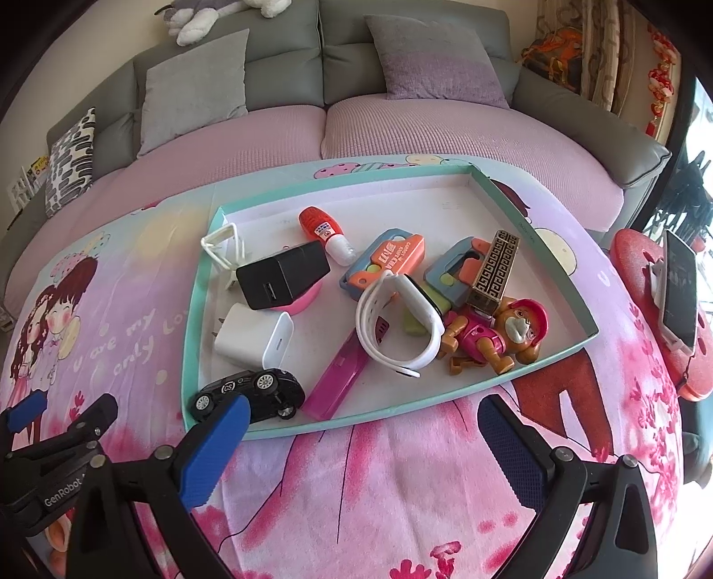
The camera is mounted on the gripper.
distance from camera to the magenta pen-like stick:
17 cm
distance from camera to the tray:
27 cm
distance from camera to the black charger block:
16 cm
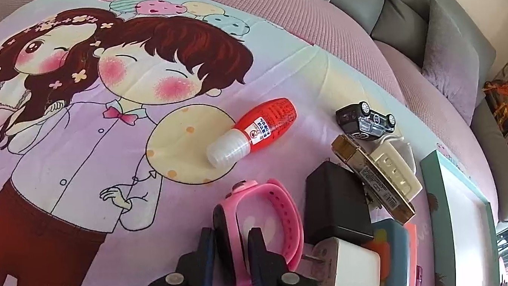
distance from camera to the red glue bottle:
15 cm
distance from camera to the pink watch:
11 cm
